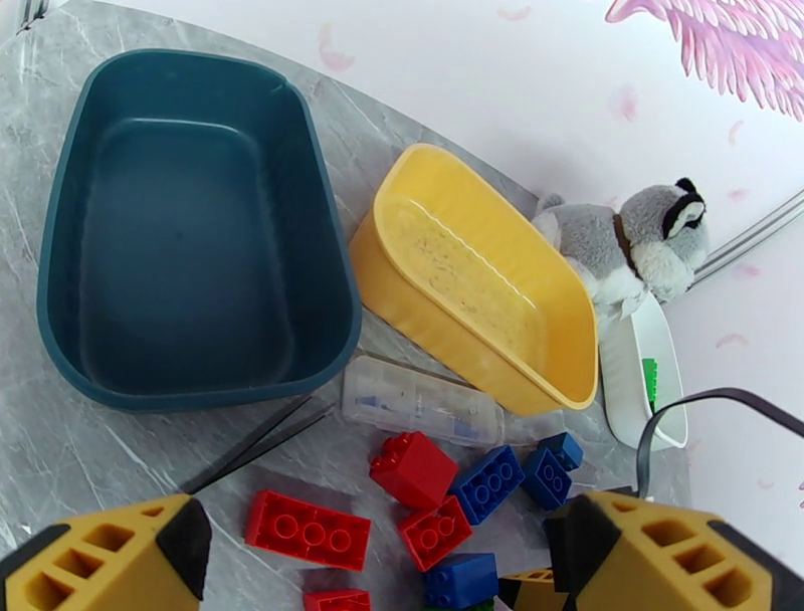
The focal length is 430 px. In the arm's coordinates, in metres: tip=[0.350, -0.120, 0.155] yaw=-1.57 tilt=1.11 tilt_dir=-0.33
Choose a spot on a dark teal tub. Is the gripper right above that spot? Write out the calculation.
Dark teal tub: at (196, 282)
Going straight down, the gripper lands at: (250, 523)
Error right in the image ≈ -0.050 m
Error up in the image ≈ 0.134 m
Image right, in the arm's axes = (cos(yaw), sin(yaw)) = (cos(-1.57), sin(-1.57)) = (0.001, -1.000)
Image up, in the arm's axes = (-sin(yaw), cos(yaw)) = (1.000, 0.001)
Move = error right * image right + error up * image up = -0.050 * (0.001, -1.000) + 0.134 * (1.000, 0.001) = (0.134, 0.050) m
New position = tip + move = (0.350, -0.120) + (0.134, 0.050) = (0.484, -0.070) m
Distance to move = sqrt(0.134^2 + 0.050^2) = 0.143 m
Lined up (within 0.02 m)? 0.143 >= 0.02, so no
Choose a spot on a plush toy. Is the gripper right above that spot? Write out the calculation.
Plush toy: at (643, 249)
Going straight down, the gripper lands at: (250, 523)
Error right in the image ≈ 0.299 m
Error up in the image ≈ 0.232 m
Image right, in the arm's axes = (cos(yaw), sin(yaw)) = (cos(-1.57), sin(-1.57)) = (0.001, -1.000)
Image up, in the arm's axes = (-sin(yaw), cos(yaw)) = (1.000, 0.001)
Move = error right * image right + error up * image up = 0.299 * (0.001, -1.000) + 0.232 * (1.000, 0.001) = (0.232, -0.299) m
New position = tip + move = (0.350, -0.120) + (0.232, -0.299) = (0.582, -0.419) m
Distance to move = sqrt(0.232^2 + (-0.299)^2) = 0.378 m
Lined up (within 0.02 m)? 0.378 >= 0.02, so no
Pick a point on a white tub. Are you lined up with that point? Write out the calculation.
White tub: at (623, 404)
Going straight down, the gripper lands at: (250, 523)
Error right in the image ≈ 0.392 m
Error up in the image ≈ 0.123 m
Image right, in the arm's axes = (cos(yaw), sin(yaw)) = (cos(-1.57), sin(-1.57)) = (0.001, -1.000)
Image up, in the arm's axes = (-sin(yaw), cos(yaw)) = (1.000, 0.001)
Move = error right * image right + error up * image up = 0.392 * (0.001, -1.000) + 0.123 * (1.000, 0.001) = (0.123, -0.392) m
New position = tip + move = (0.350, -0.120) + (0.123, -0.392) = (0.473, -0.512) m
Distance to move = sqrt(0.123^2 + (-0.392)^2) = 0.411 m
Lined up (within 0.02 m)? 0.411 >= 0.02, so no
